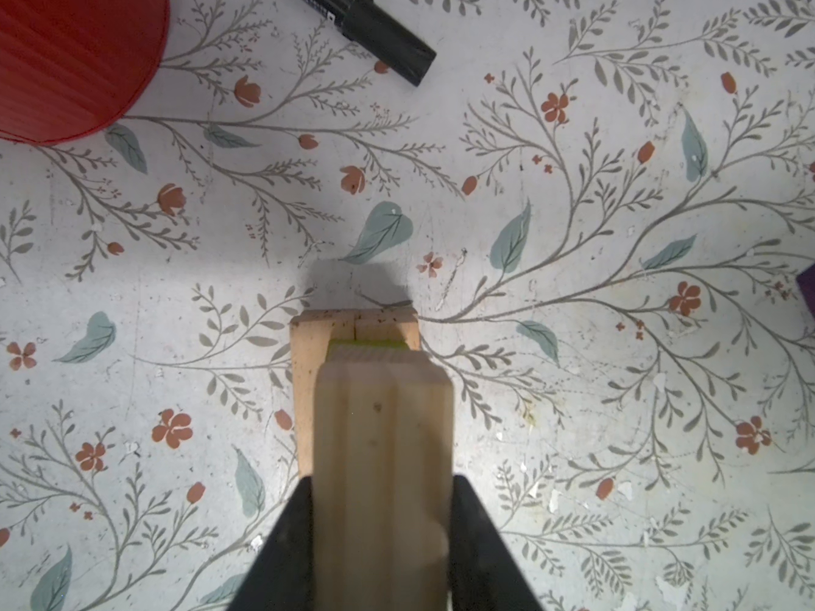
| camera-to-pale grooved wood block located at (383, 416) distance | 8 cm |
